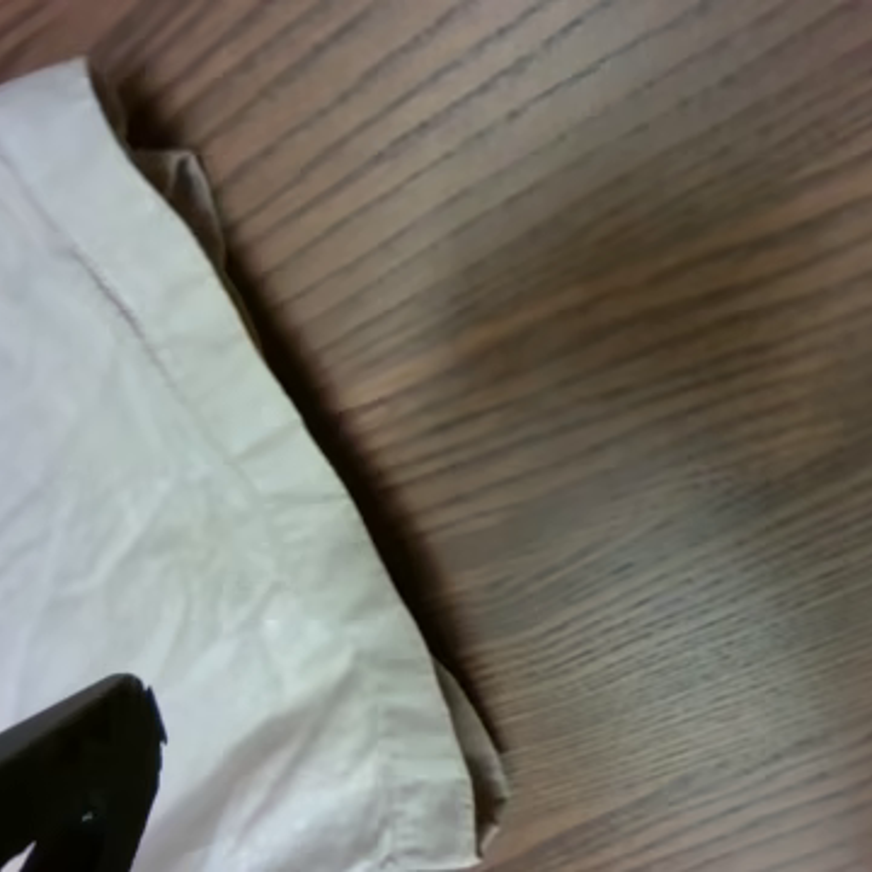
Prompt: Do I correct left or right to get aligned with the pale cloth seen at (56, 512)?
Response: left

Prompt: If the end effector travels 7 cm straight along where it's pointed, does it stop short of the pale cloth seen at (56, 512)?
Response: yes

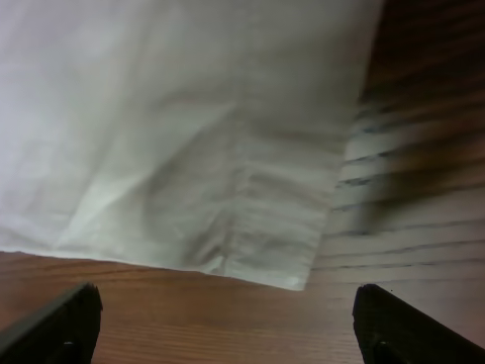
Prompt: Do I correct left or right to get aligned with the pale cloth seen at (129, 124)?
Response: left

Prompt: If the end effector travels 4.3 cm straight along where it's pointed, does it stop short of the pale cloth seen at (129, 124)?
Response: no

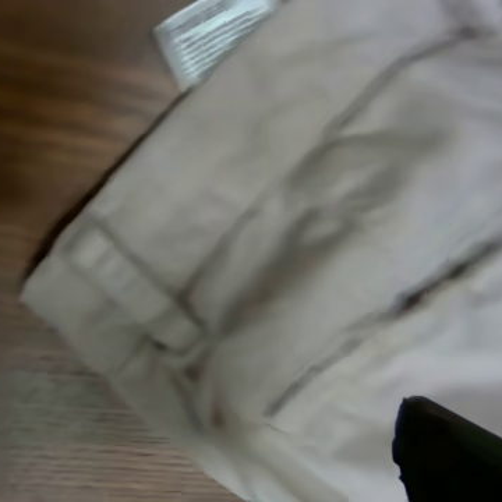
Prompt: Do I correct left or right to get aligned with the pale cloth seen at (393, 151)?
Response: right

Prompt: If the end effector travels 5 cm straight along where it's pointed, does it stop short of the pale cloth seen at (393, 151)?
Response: yes

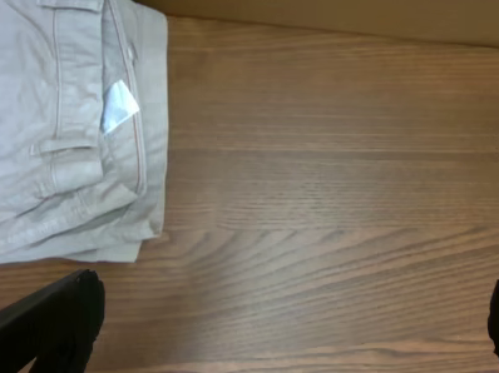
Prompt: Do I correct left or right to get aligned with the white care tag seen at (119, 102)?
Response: left

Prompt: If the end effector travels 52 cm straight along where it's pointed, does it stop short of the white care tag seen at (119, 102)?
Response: no

